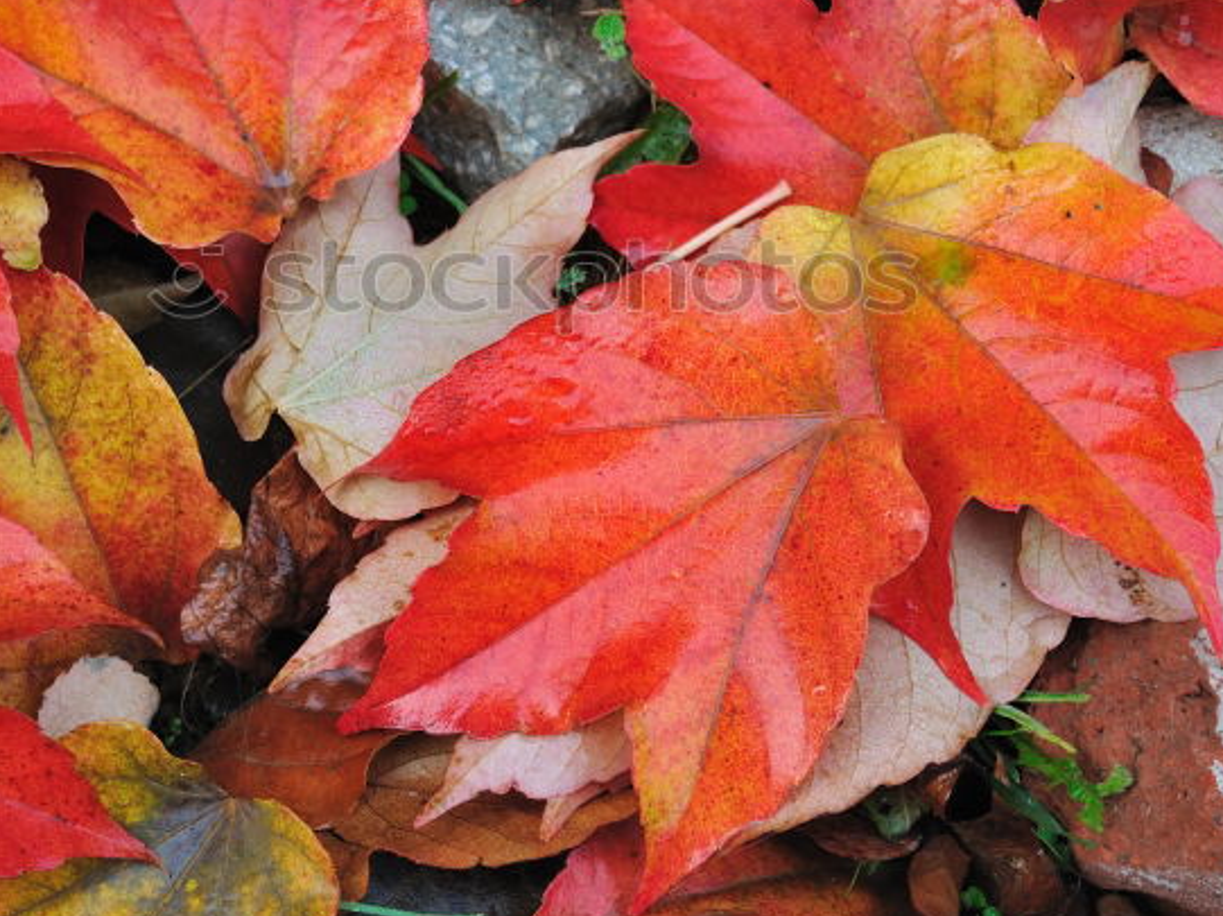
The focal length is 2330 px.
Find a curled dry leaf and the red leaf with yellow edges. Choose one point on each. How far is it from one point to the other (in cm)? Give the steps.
Curled dry leaf: at (399, 313), depth ≈ 33.8 cm
Red leaf with yellow edges: at (656, 539), depth ≈ 31.2 cm
Difference across the image ≈ 4.7 cm
Depth difference = 33.8 - 31.2 = 2.6 cm
Distance = √(difference across the image² + depth difference²) = √(4.7² + 2.6²) = 5.4 cm
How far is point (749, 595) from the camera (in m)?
0.31
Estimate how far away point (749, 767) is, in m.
0.30
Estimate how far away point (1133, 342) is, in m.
0.31
